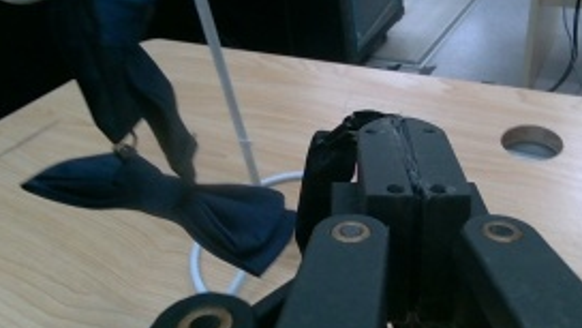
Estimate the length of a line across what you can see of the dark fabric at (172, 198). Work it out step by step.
Physical span ≈ 10.4 cm
Edges: (70, 161), (287, 240)
Span in pixels = √((287 − 70)² + (240 − 161)²) = 231 px
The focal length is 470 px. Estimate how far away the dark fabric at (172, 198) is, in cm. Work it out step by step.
Distance = focal length × physical span / span in pixels = 470 × 10.4 / 231 = 21.2 cm
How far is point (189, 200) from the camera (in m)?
0.20
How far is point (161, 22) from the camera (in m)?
1.44
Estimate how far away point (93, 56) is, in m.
0.16
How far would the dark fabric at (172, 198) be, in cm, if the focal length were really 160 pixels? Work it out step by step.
Distance = focal length × physical span / span in pixels = 160 × 10.4 / 231 = 7.2 cm
